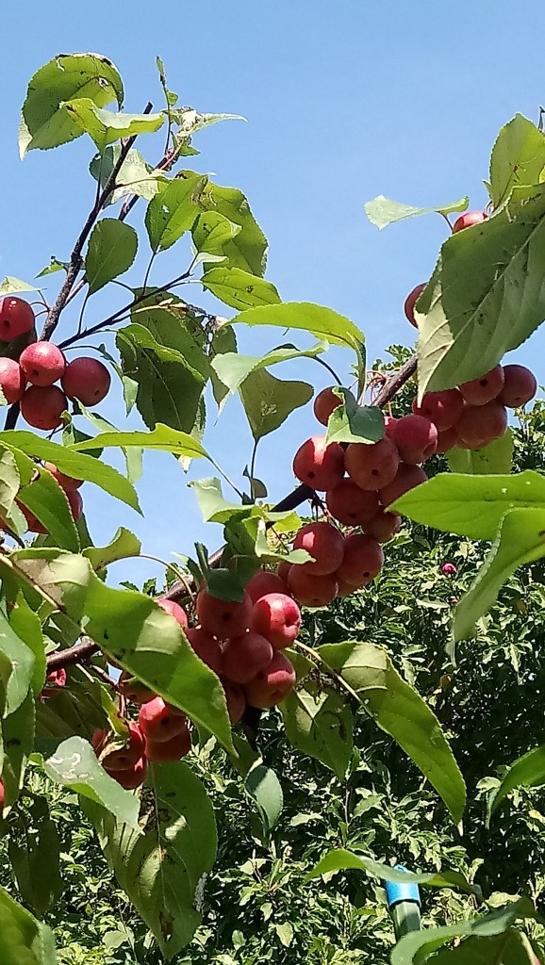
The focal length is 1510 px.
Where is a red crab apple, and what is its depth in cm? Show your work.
Location: (276, 619)
Edge pixels: (266, 595), (288, 646)
Apparent size = √((288 - 266)² + (646 - 595)²) = 56 px
Real size ≈ 2.5 cm
Distance from the camera = focal length · real size / apparent size = 1510 · 2.5 / 56 = 67.4 cm
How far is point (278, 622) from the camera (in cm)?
67.4
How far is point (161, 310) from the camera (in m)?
0.888
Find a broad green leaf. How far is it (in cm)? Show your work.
Location: (131, 634)
Edge pixels: (15, 551), (230, 728)
Apparent size = √((230 - 15)² + (728 - 551)²) = 278 px
Real size ≈ 10.8 cm
Distance from the camera = focal length · real size / apparent size = 1510 · 10.8 / 278 = 58.7 cm
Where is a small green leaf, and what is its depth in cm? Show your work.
Location: (305, 321)
Edge pixels: (236, 315), (361, 332)
Apparent size = √((361 - 236)² + (332 - 315)²) = 126 px
Real size ≈ 5.6 cm
Distance from the camera = focal length · real size / apparent size = 1510 · 5.6 / 126 = 67.1 cm
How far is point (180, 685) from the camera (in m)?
0.583
